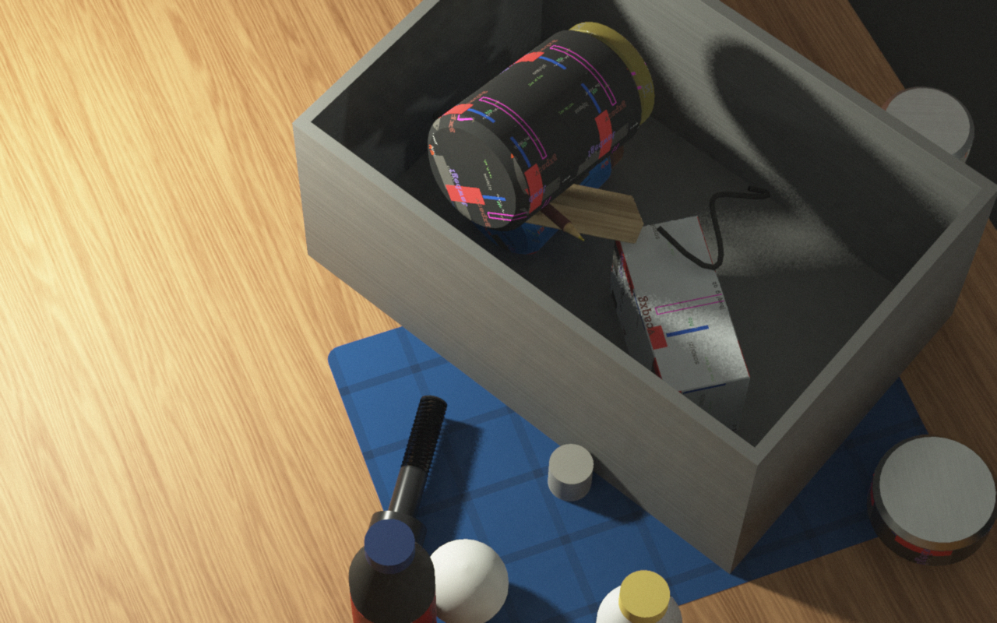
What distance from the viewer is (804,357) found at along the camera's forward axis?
1.632 meters

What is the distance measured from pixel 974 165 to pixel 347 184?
1.038 m

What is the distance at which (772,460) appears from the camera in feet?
4.711

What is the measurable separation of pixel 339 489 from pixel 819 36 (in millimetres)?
517

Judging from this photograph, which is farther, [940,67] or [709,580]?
[940,67]

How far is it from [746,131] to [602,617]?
405mm

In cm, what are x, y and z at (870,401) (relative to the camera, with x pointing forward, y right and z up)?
(159.5, 25.4, -6.1)

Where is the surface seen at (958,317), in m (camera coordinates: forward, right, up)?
(1.653, 0.326, -0.004)

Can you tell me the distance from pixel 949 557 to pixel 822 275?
0.234m

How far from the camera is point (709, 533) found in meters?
1.530

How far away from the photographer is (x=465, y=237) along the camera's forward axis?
1482 millimetres

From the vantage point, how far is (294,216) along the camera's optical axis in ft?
5.536

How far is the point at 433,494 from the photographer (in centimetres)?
158.1

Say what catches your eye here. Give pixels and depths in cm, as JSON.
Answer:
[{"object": "cap", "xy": [570, 472], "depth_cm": 156.0}]

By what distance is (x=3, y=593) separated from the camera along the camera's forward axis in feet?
5.064

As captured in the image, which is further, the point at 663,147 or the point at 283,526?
the point at 663,147

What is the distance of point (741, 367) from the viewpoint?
5.045 feet

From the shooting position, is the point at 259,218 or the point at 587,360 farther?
the point at 259,218
